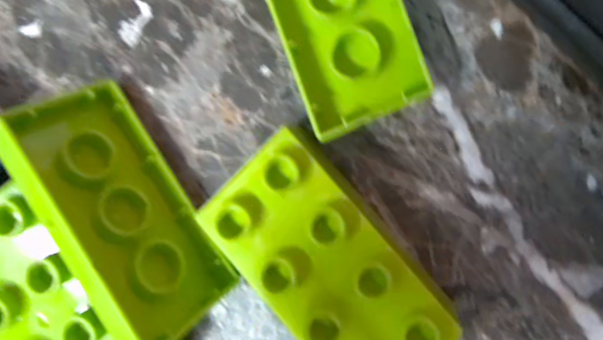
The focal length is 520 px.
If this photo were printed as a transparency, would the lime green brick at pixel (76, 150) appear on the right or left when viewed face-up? left
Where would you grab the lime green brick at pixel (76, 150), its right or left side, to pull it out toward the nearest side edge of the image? left
